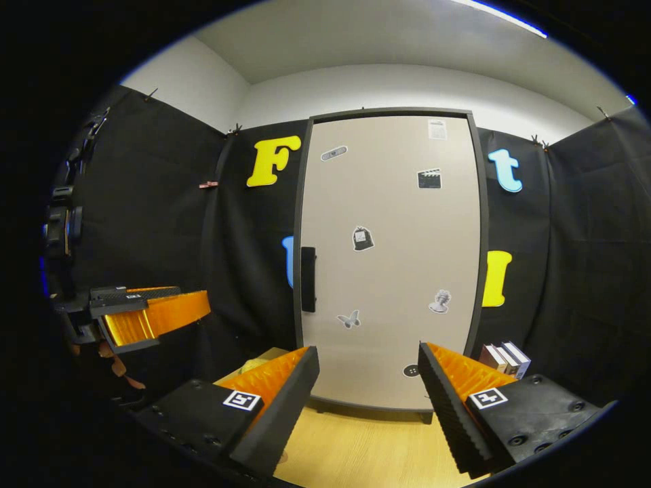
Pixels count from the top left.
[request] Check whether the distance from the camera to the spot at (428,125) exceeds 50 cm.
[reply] No.
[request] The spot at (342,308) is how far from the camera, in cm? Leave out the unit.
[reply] 40.3
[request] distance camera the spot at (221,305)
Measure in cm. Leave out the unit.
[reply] 104.6
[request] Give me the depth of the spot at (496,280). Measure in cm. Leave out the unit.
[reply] 74.7
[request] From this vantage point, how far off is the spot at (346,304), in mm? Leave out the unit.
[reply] 400
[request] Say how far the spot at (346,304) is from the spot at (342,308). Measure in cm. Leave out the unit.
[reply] 1.2
